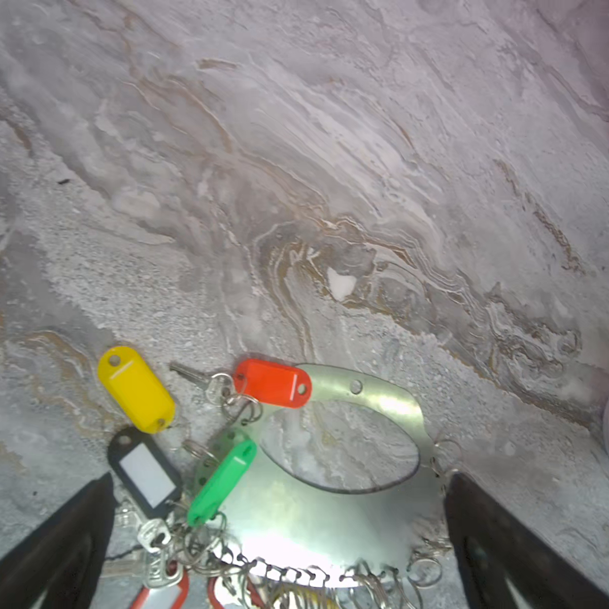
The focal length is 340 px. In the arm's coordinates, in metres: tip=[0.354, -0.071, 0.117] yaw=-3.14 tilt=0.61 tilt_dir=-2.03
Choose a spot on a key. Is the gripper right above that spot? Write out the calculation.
Key: pixel (217, 383)
Where the gripper would land: (220, 407)
Gap right in the image ≈ -0.003 m
Gap up in the image ≈ 0.013 m
Image right, in the arm's axes = (cos(yaw), sin(yaw)) = (cos(-3.14), sin(-3.14)) = (-1.000, -0.002)
Image up, in the arm's axes = (-sin(yaw), cos(yaw)) = (0.002, -1.000)
Move = gap right * image right + gap up * image up = -0.003 * (-1.000, -0.002) + 0.013 * (0.002, -1.000) = (0.003, -0.013) m
New position = tip + move = (0.354, -0.071) + (0.003, -0.013) = (0.357, -0.084) m
Length of the move = sqrt(0.003^2 + (-0.013)^2) = 0.013 m
Lined up (within 0.02 m)? 0.013 < 0.02, so yes
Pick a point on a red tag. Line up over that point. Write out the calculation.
Red tag: pixel (278, 383)
Where the gripper would land: (220, 407)
Gap right in the image ≈ 0.032 m
Gap up in the image ≈ 0.012 m
Image right, in the arm's axes = (cos(yaw), sin(yaw)) = (cos(-3.14), sin(-3.14)) = (-1.000, -0.002)
Image up, in the arm's axes = (-sin(yaw), cos(yaw)) = (0.002, -1.000)
Move = gap right * image right + gap up * image up = 0.032 * (-1.000, -0.002) + 0.012 * (0.002, -1.000) = (-0.032, -0.012) m
New position = tip + move = (0.354, -0.071) + (-0.032, -0.012) = (0.322, -0.083) m
Length of the move = sqrt((-0.032)^2 + (-0.012)^2) = 0.034 m
Already lined up (within 0.02 m)? 0.034 >= 0.02, so no
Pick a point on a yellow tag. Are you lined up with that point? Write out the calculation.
Yellow tag: pixel (129, 379)
Where the gripper would land: (220, 407)
Gap right in the image ≈ -0.049 m
Gap up in the image ≈ 0.018 m
Image right, in the arm's axes = (cos(yaw), sin(yaw)) = (cos(-3.14), sin(-3.14)) = (-1.000, -0.002)
Image up, in the arm's axes = (-sin(yaw), cos(yaw)) = (0.002, -1.000)
Move = gap right * image right + gap up * image up = -0.049 * (-1.000, -0.002) + 0.018 * (0.002, -1.000) = (0.049, -0.018) m
New position = tip + move = (0.354, -0.071) + (0.049, -0.018) = (0.403, -0.089) m
Length of the move = sqrt(0.049^2 + (-0.018)^2) = 0.052 m
Lined up (within 0.02 m)? 0.052 >= 0.02, so no
